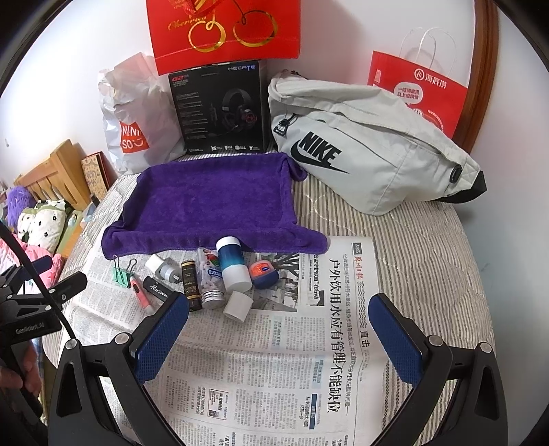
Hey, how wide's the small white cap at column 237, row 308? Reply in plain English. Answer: Roughly 27 millimeters.
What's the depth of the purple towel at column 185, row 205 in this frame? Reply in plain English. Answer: Around 372 millimeters.
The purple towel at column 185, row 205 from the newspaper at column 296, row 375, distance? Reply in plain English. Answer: roughly 339 millimeters
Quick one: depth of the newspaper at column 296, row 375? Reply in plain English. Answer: Its depth is about 198 millimeters.
